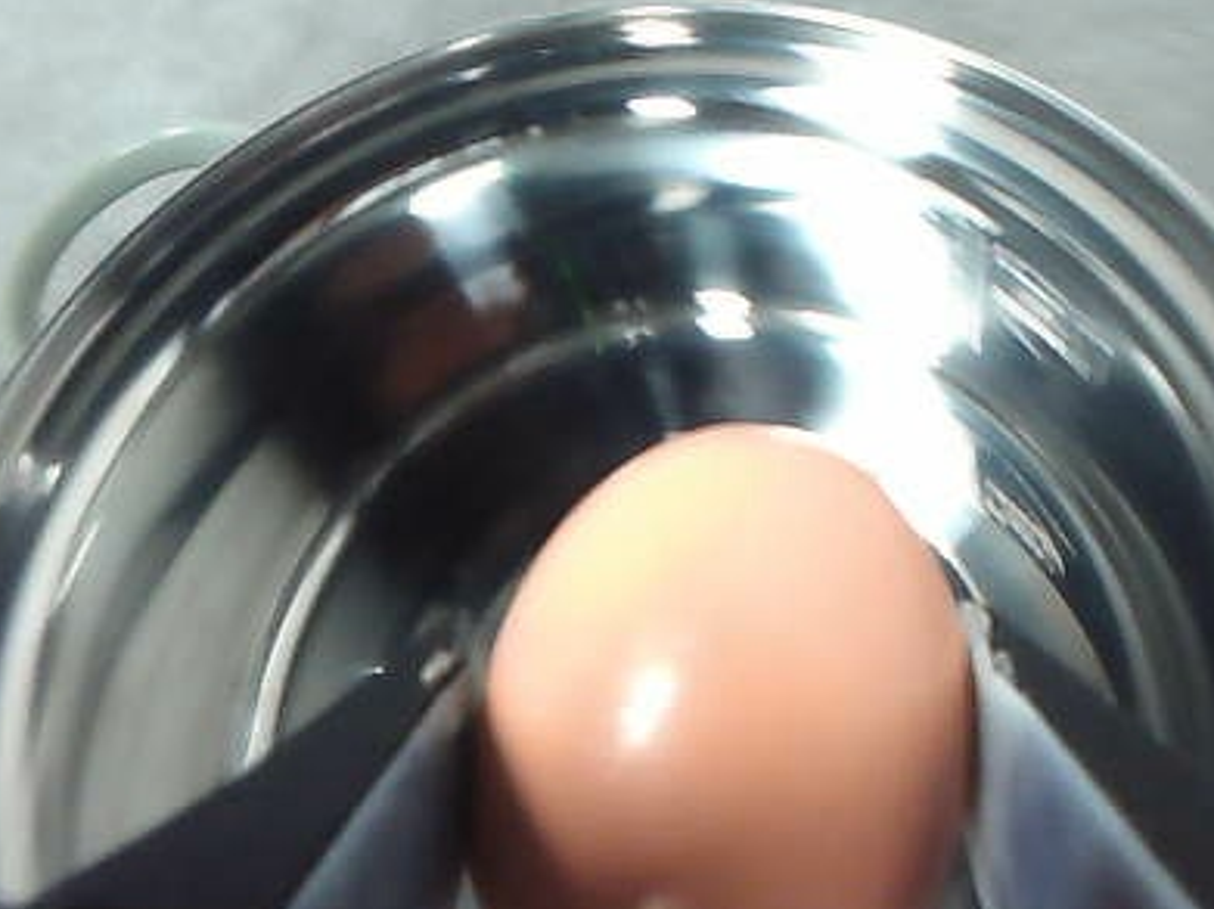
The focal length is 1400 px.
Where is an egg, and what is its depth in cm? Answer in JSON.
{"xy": [728, 724], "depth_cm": 10.3}
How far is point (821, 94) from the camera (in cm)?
24.6
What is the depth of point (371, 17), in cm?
45.9
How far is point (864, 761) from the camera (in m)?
0.10
